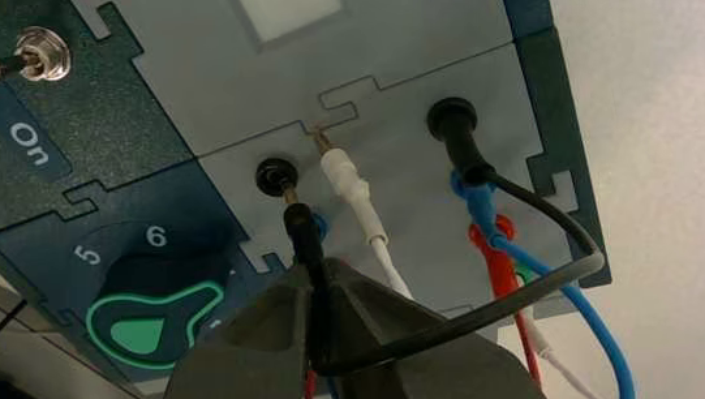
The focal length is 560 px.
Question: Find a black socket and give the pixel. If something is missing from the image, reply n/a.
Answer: [273, 174]

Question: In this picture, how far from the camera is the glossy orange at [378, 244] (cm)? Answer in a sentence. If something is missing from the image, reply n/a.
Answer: n/a

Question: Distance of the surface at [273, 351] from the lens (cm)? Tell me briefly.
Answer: About 8.6cm.

